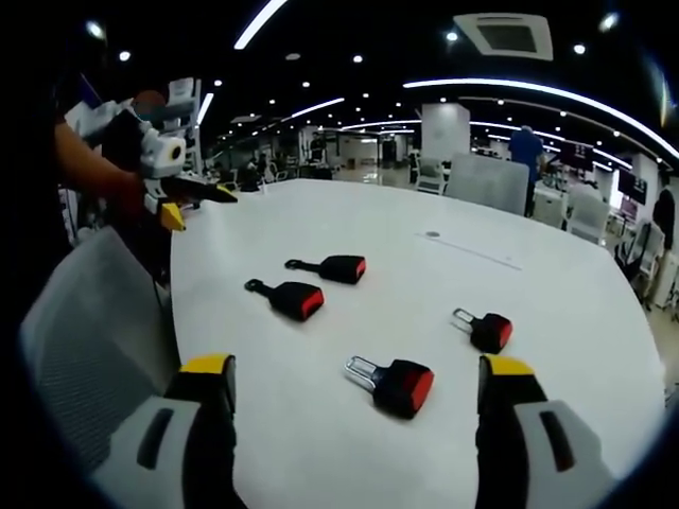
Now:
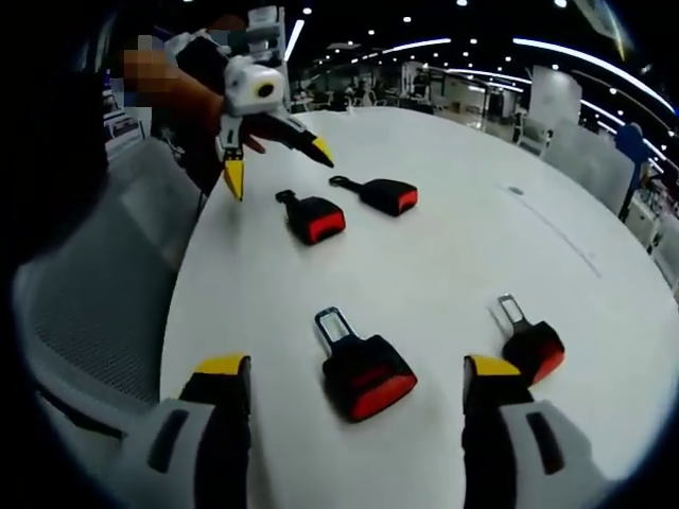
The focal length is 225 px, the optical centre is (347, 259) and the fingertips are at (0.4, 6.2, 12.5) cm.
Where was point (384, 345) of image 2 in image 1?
[404, 362]
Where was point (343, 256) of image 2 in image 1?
[333, 322]
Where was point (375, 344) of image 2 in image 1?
[399, 363]
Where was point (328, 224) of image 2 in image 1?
[313, 301]
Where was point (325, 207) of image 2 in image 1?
[304, 288]
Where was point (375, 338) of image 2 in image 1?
[395, 362]
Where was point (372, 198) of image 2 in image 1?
[331, 274]
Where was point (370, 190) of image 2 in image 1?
[328, 267]
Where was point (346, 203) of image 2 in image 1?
[314, 281]
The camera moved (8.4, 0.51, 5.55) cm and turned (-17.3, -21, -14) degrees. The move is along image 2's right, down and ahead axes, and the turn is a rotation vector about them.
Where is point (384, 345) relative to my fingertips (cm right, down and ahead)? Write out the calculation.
Match in image 1: (404, 362)
Lens distortion: small
With the camera's turn undone = (404, 362) rotated by (17.3, 21, 14) degrees = (472, 318)
Disparity in x = 472 − 384 = 88 px
Pixels from centre = 472 − 347 = 125 px
Depth = (focal length × move right − pixels from centre × move ahead) ÷ disparity = (225 × 8.4 − 125 × 5.55) ÷ 88 = (1890 − 693.75) ÷ 88 = 1196.25 ÷ 88 = 13.6 cm
Right of the camera ≈ 2.4 cm
Down from the camera ≈ 5.5 cm
From the fingertips = (right, down, depth) − fingertips = (2.4, 5.5, 13.6) − (0.4, 6.2, 12.5) = (2.0, -0.7, 1.1) cm
Between the fingers? maybe
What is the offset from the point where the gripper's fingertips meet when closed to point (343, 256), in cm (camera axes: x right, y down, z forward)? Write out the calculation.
Match in image 1: (333, 322)
Lens distortion: small
With the camera's turn undone = (333, 322) rotated by (17.3, 21, 14) degrees = (410, 258)
Disparity in x = 410 − 343 = 67 px
Pixels from centre = 410 − 347 = 63 px
Depth = (focal length × move right − pixels from centre × move ahead) ÷ disparity = (225 × 8.4 − 63 × 5.55) ÷ 67 = (1890 − 349.65) ÷ 67 = 1540.35 ÷ 67 = 23.0 cm
Right of the camera = (x − centre x) × depth ÷ focal length = (343 − 347) × 23.0 ÷ 225 = -0.4 cm
Down from the camera = (y − centre y) × depth ÷ focal length = (256 − 259) × 23.0 ÷ 225 = -0.3 cm
From the fingertips = (right, down, depth) − fingertips = (-0.4, -0.3, 23.0) − (0.4, 6.2, 12.5) = (-0.8, -6.5, 10.5) cm
Between the fingers? no
